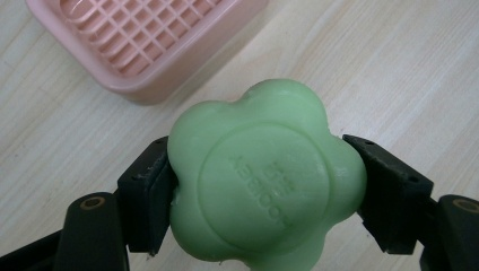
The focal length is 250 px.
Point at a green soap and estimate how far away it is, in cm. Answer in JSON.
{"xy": [271, 175], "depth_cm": 6.9}
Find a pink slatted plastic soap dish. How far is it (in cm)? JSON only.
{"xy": [141, 42], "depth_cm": 13.9}
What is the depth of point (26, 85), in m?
0.15
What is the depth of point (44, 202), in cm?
15.3
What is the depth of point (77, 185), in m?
0.15
